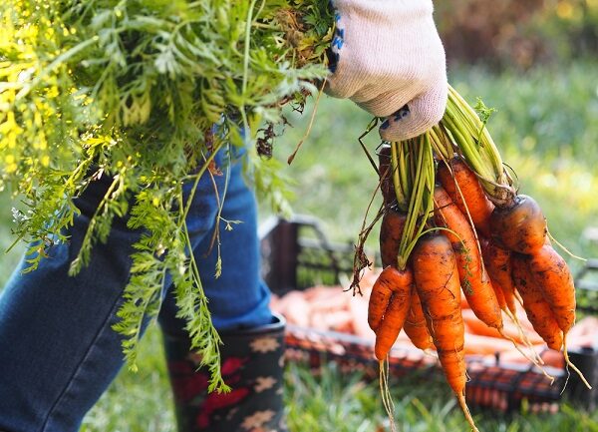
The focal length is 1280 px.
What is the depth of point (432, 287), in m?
1.163
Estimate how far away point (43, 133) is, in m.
0.915
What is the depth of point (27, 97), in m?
0.923
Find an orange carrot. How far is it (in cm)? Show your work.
Position in the image: (467, 259)
Endpoints: (438, 187), (495, 327)
Size in pixels = √((495 - 438)² + (327 - 187)²) = 151 px
Actual size ≈ 14.0 cm
Distance from the camera = focal length × actual size / size in pixels = 1280 × 14.0 / 151 = 118.7 cm
